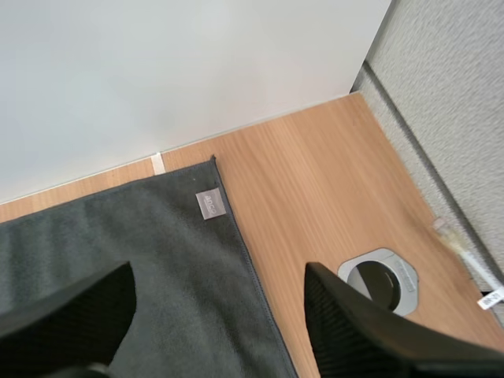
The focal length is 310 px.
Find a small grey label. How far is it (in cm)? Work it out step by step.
Position in the image: (209, 205)
Edge pixels: (207, 191), (215, 217)
Apparent size = sqrt((215 - 207)^2 + (217 - 191)^2) = 27 px
Real size: about 3.1 cm
Depth = focal length * real size / apparent size = 310 * 3.1 / 27 = 35.6 cm
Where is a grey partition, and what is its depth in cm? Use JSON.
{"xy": [449, 101], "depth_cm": 27.9}
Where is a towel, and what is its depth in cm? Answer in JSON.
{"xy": [157, 252], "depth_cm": 31.5}
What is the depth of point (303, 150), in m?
0.356
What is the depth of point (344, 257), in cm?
31.6
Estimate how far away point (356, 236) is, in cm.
32.3
